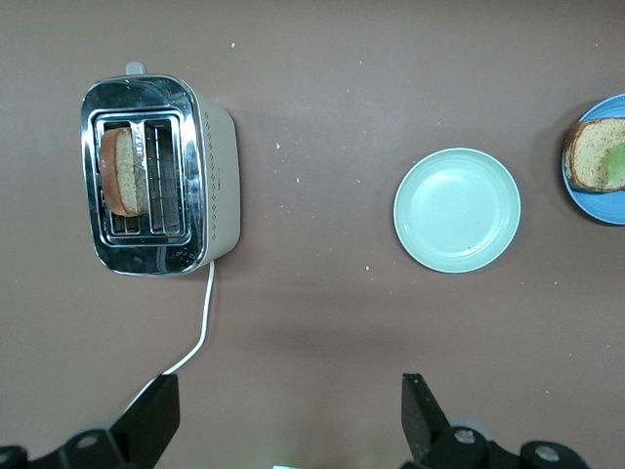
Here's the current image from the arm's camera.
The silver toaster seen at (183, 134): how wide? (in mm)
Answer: 211 millimetres.
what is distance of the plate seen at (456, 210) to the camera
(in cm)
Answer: 61.0 centimetres.
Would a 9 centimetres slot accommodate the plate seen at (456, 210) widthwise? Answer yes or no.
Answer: No.
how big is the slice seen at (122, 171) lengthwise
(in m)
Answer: 0.100 metres.
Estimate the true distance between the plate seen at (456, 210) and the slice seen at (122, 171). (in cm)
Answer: 48.4 centimetres.
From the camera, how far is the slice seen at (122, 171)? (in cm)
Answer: 42.9 centimetres.
